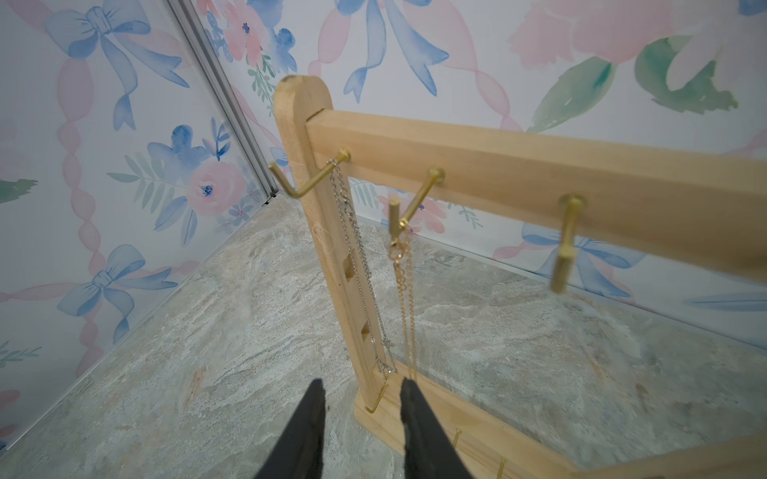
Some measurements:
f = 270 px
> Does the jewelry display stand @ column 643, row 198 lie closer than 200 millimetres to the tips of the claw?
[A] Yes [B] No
A
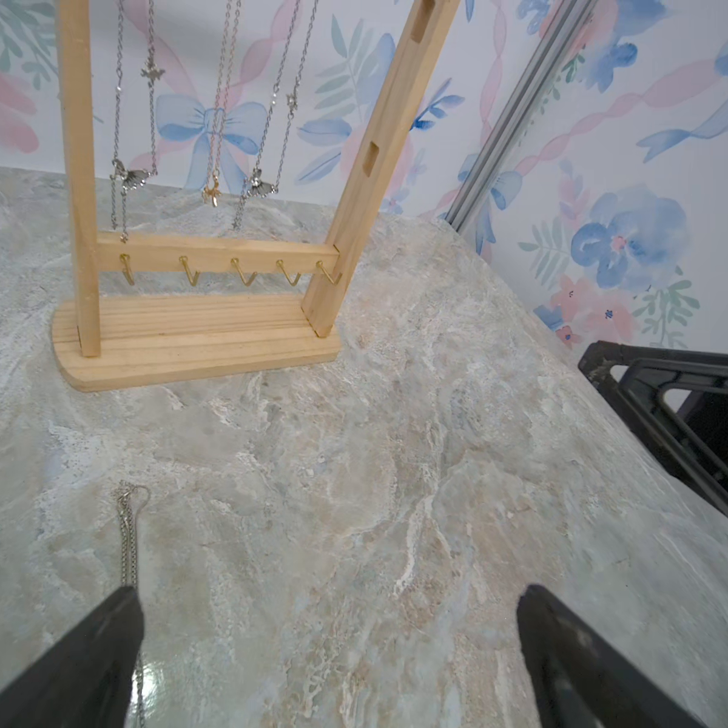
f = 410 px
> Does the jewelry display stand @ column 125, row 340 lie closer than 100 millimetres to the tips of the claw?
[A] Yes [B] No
B
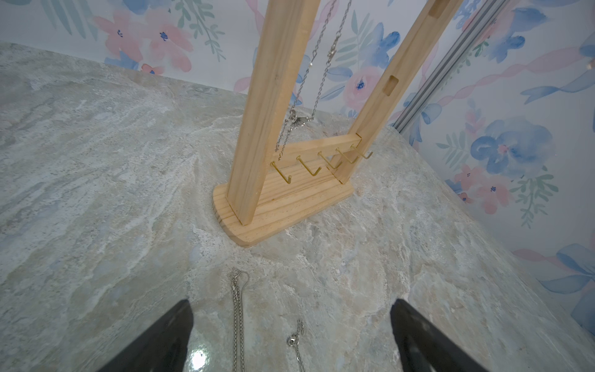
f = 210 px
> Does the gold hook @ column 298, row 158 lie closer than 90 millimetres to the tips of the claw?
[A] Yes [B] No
B
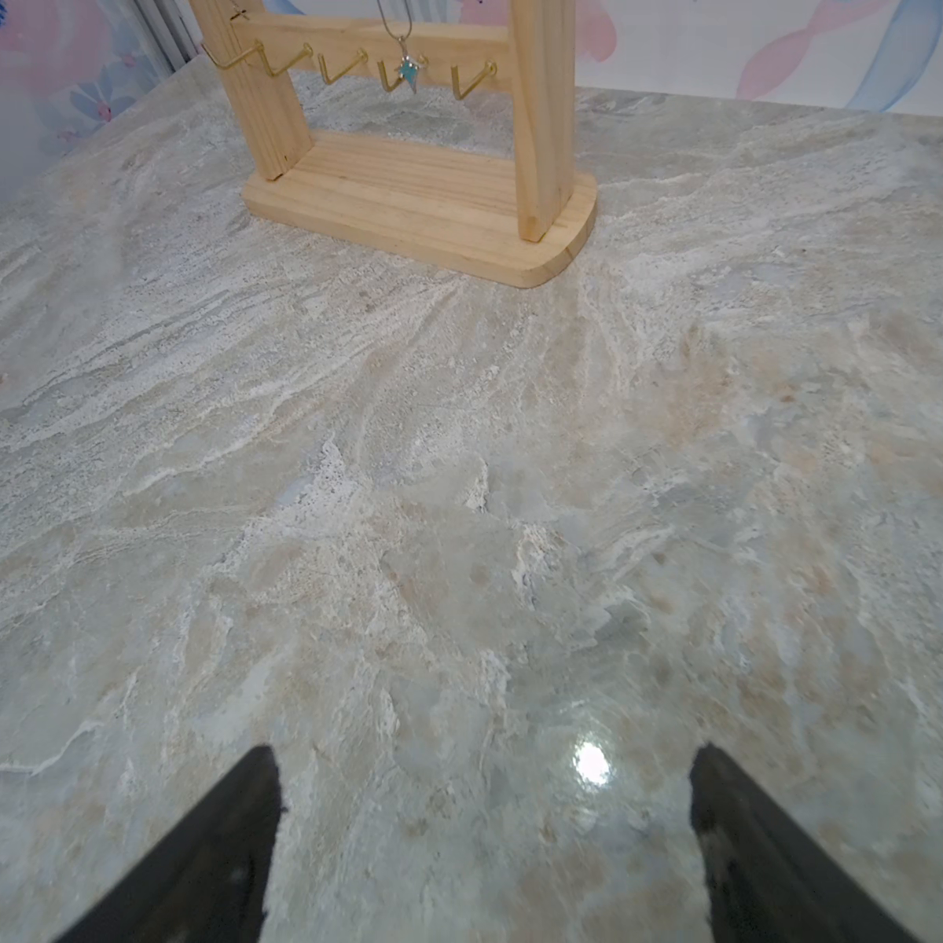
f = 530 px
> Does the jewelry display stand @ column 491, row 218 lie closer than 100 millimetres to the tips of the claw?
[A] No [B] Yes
A
